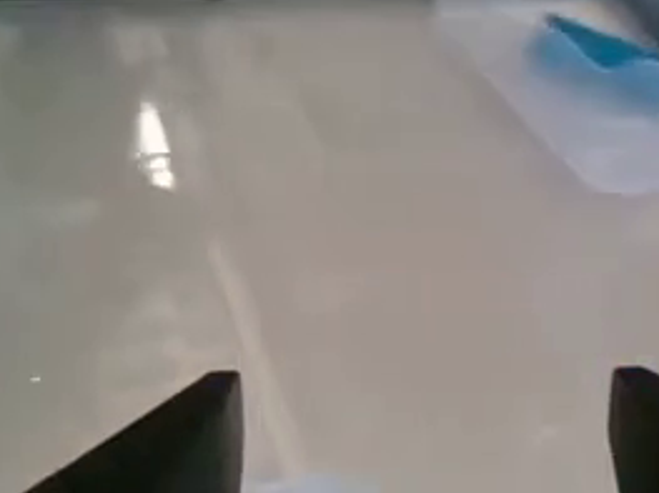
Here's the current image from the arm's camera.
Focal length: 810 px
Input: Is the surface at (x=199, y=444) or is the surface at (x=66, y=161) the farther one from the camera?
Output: I think the surface at (x=66, y=161).
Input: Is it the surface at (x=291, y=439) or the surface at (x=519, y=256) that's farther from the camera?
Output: The surface at (x=519, y=256).
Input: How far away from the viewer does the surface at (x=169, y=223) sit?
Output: The depth is 0.357 m.
